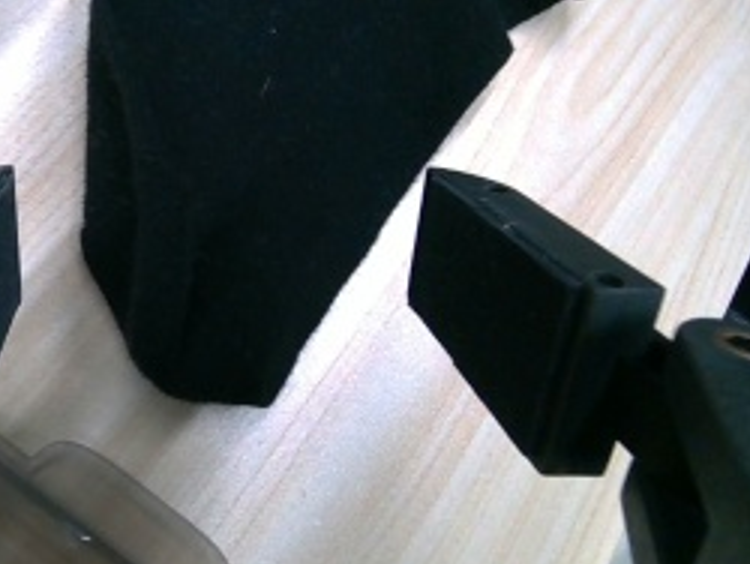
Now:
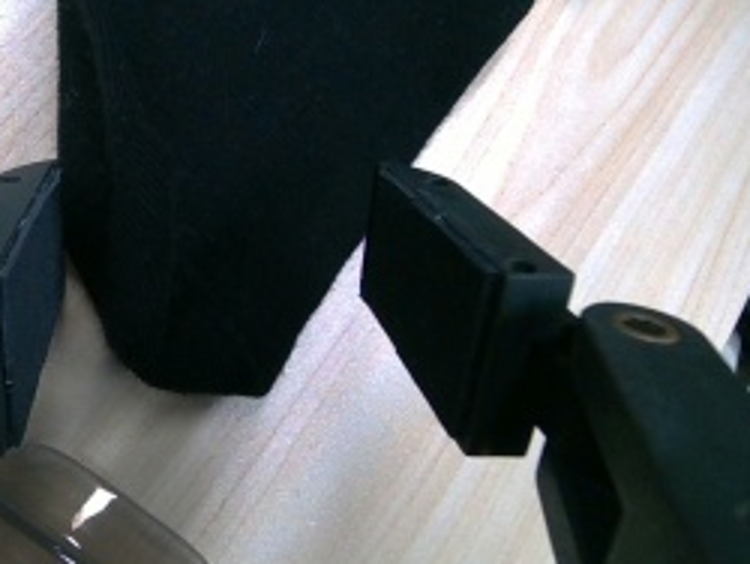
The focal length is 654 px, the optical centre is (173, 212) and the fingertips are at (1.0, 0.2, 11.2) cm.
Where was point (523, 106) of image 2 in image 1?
[509, 143]
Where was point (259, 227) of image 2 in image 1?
[267, 251]
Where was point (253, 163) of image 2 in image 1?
[262, 193]
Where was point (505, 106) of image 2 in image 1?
[492, 143]
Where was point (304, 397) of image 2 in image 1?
[310, 405]
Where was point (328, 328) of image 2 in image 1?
[328, 344]
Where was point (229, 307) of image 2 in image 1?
[240, 323]
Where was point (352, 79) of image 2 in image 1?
[352, 118]
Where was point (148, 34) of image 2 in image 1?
[170, 78]
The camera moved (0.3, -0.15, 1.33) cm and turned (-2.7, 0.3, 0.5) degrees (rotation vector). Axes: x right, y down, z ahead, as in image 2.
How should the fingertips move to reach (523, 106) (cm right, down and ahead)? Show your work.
Match in image 1: (509, 143)
Lens distortion: small
Without the rotation = (509, 143) rotated by (2.7, -0.3, -0.5) degrees = (506, 109)
Parallax in x = 506 - 523 = -17 px
Pixels from centre = 506 - 173 = 333 px
Depth = (focal length * move right - pixels from centre * move ahead) / parallax = (654 * 0.3 - 333 * 1.33) / (-17) = (196.2 - 442.89) / (-17) = -246.69 / (-17) = 14.5 cm
Right of the camera = (x - centre x) * depth / focal length = (523 - 173) * 14.5 / 654 = 7.8 cm
Down from the camera = (y - centre y) * depth / focal length = (106 - 212) * 14.5 / 654 = -2.4 cm
Offset = (right, down, depth) - fingertips = (7.8, -2.4, 14.5) - (1.0, 0.2, 11.2) = (6.8, -2.6, 3.3) cm
Would closing now pinch that exact spot? no
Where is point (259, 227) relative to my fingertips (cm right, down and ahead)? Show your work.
Match in image 1: (267, 251)
Lens distortion: small
Without the rotation = (267, 251) rotated by (2.7, -0.3, -0.5) degrees = (264, 219)
Parallax in y = 219 - 227 = -8 px, too small to triangulate
Depth ~ 10.8 cm
Right of the camera = (x - centre x) * depth / focal length = (259 - 173) * 10.8 / 654 = 1.4 cm
Down from the camera = (y - centre y) * depth / focal length = (227 - 212) * 10.8 / 654 = 0.2 cm
Offset = (right, down, depth) - fingertips = (1.4, 0.2, 10.8) - (1.0, 0.2, 11.2) = (0.4, 0.0, -0.4) cm
Would closing now pinch that exact spot? yes
